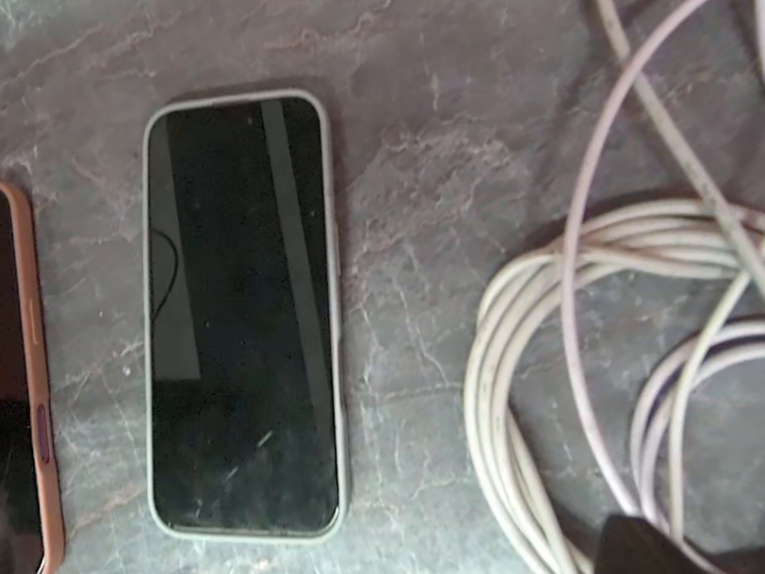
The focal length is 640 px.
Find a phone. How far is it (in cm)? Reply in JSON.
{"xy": [241, 246], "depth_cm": 24.0}
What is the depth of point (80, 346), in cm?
25.8
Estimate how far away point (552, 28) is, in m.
0.231
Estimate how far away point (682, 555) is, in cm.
8.5
